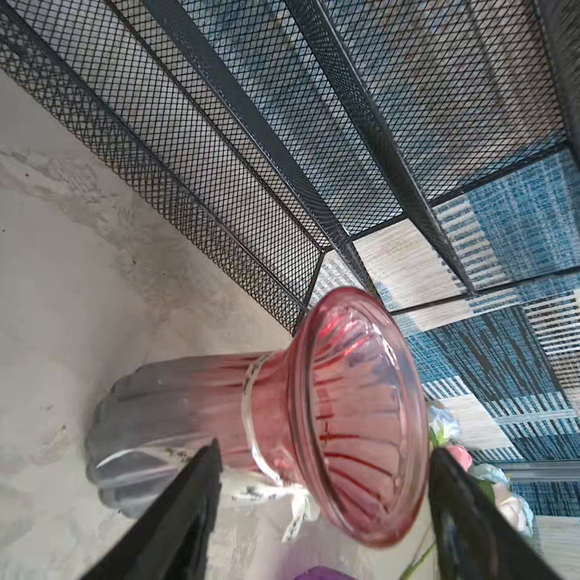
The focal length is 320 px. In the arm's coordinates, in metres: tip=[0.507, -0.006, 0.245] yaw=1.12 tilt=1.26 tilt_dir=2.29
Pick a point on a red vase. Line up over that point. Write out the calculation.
Red vase: at (306, 391)
Going straight down, the gripper lands at: (53, 500)
Gap right in the picture ≈ 0.006 m
Gap up in the picture ≈ 0.024 m
Picture right, in the arm's axes = (cos(yaw), sin(yaw)) = (cos(1.12), sin(1.12)) = (0.436, 0.900)
Picture up, in the arm's axes = (-sin(yaw), cos(yaw)) = (-0.900, 0.436)
Move = gap right * picture right + gap up * picture up = 0.006 * (0.436, 0.900) + 0.024 * (-0.900, 0.436) = (-0.019, 0.016) m
New position = tip + move = (0.507, -0.006) + (-0.019, 0.016) = (0.488, 0.010) m
Length of the move = sqrt((-0.019)^2 + 0.016^2) = 0.025 m
Lined up before moving (within 0.02 m)? 0.025 >= 0.02, so no
